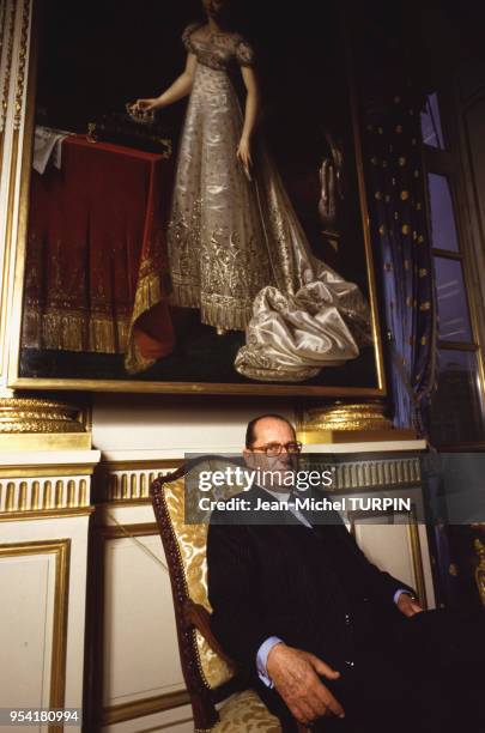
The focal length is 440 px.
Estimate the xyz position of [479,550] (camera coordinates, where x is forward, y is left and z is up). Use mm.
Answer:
(1844, -1001, -776)

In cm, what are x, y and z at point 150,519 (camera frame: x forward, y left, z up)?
(174, 37, -61)

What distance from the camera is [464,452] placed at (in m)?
2.73

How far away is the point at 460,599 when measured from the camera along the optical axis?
2189mm

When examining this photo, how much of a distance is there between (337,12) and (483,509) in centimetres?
306

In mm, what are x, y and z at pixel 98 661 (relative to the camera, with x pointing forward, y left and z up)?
(1550, 510, -1047)

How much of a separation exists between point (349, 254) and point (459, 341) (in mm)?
1271

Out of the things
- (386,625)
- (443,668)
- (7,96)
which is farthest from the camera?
(7,96)

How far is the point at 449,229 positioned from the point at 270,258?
1.90 m

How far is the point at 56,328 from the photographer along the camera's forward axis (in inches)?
63.7

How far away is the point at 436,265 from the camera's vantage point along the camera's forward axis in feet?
10.4

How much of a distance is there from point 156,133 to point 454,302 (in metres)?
2.33

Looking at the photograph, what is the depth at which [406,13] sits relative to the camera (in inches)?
120

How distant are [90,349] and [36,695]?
1.08 m

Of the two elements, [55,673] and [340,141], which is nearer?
[55,673]

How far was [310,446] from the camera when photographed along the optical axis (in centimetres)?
198

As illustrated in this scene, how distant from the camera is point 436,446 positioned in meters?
2.69

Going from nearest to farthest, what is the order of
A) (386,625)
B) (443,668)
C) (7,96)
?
(443,668)
(386,625)
(7,96)

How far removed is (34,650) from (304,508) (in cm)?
90

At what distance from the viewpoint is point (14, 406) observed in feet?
4.91

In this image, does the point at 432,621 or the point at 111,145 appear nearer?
the point at 432,621

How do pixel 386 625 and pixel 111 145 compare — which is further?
pixel 111 145

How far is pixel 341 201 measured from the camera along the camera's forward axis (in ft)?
7.85
